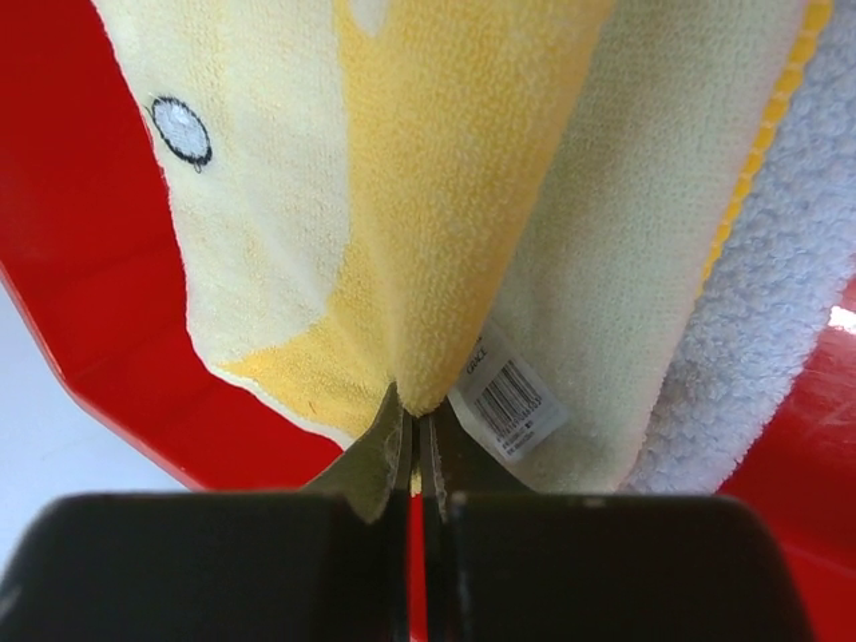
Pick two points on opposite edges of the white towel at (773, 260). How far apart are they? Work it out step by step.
True span ~ 2.1 cm
Edge pixels: (727, 239), (840, 291)
Span in pixels = sqrt((840 - 727)**2 + (291 - 239)**2) = 124 px
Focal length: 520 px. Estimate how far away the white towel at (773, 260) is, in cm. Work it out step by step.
Depth = focal length * true span / span in pixels = 520 * 2.1 / 124 = 8.8 cm
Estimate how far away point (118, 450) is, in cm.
41.0
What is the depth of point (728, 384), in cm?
10.8
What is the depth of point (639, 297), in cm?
9.6
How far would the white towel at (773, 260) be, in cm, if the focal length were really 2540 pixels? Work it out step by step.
Depth = focal length * true span / span in pixels = 2540 * 2.1 / 124 = 43.0 cm
